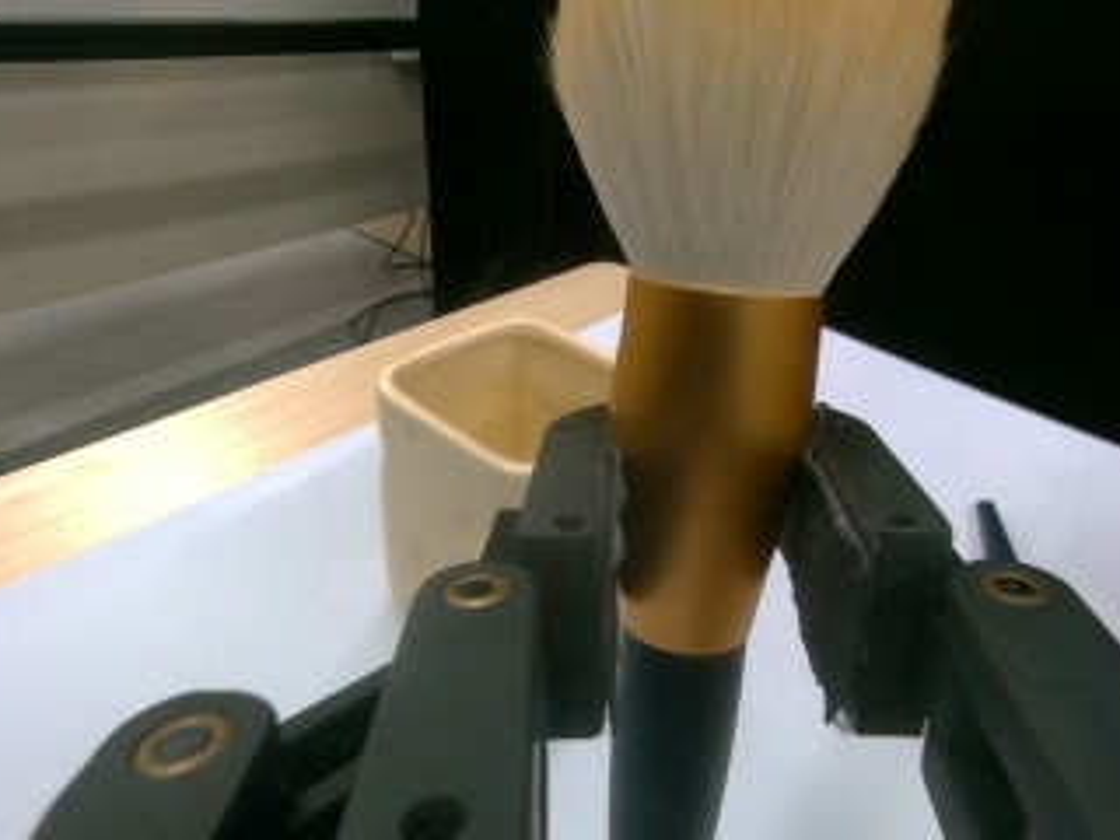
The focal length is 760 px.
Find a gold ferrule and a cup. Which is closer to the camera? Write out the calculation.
Gold ferrule: pixel (715, 365), depth ≈ 8.3 cm
Cup: pixel (474, 397), depth ≈ 30.2 cm
Compare the depths: 8.3 < 30.2
Closer to the camera: gold ferrule
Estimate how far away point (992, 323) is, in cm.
83.7
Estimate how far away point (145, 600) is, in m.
0.296
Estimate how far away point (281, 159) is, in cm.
147.7
